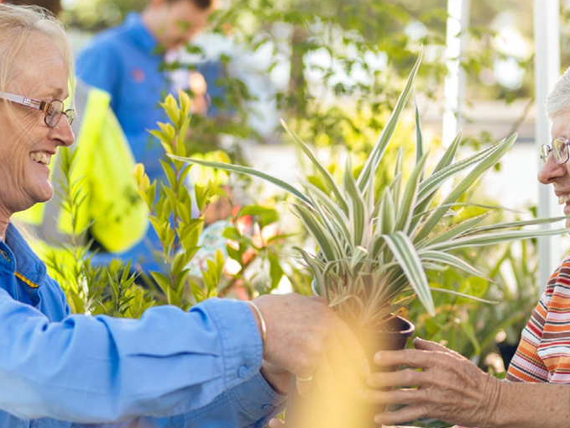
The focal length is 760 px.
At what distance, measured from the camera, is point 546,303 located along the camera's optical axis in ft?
7.18

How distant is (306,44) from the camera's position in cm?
363

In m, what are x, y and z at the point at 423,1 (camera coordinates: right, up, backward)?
(4.62, 7.09, -25.31)

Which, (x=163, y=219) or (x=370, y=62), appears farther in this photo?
(x=370, y=62)

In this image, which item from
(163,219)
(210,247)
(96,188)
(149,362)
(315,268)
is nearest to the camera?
(149,362)

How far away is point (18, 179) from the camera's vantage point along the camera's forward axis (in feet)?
6.15

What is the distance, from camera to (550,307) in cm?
216

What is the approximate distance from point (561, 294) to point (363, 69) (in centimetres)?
181

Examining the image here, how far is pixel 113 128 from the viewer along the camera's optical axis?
142 inches

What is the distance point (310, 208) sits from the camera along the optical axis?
5.86 ft

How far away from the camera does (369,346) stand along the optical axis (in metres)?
1.60

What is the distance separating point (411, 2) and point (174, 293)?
959 inches

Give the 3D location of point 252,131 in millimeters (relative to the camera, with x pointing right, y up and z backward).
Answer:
(-176, 443, -4094)

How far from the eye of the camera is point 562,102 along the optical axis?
202 centimetres

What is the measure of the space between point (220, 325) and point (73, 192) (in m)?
1.19

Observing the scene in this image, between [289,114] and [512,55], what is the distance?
119 cm

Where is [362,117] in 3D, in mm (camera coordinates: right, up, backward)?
(391, 488, -3842)

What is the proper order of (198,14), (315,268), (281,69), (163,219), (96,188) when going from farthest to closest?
(281,69)
(198,14)
(96,188)
(163,219)
(315,268)

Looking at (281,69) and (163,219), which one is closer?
(163,219)

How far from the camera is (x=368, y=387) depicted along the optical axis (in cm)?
161

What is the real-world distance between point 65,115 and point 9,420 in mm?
765

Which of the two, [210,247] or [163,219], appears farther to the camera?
[210,247]

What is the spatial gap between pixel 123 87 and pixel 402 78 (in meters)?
1.72
